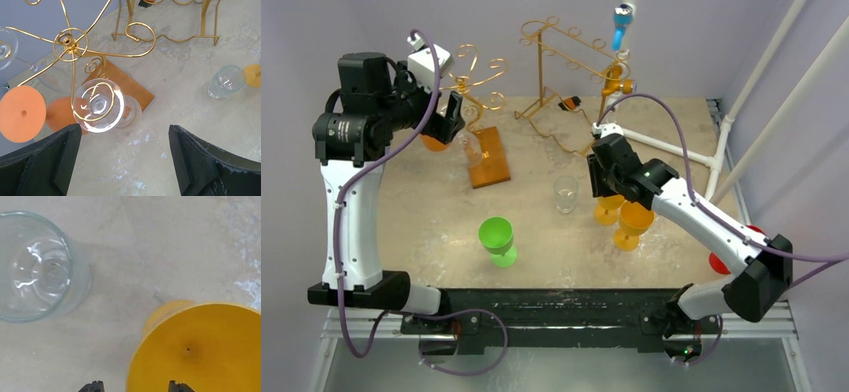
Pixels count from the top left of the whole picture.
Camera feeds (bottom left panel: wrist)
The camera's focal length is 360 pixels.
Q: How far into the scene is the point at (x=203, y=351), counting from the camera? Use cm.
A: The depth is 18 centimetres.
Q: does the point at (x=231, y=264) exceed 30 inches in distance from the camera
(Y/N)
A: N
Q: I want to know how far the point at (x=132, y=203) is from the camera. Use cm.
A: About 33 centimetres from the camera.
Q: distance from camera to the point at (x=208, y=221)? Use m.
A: Around 0.33 metres.
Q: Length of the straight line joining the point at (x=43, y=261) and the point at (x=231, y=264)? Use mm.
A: My estimate is 165 millimetres.
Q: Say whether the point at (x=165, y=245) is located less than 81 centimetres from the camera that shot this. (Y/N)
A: Y
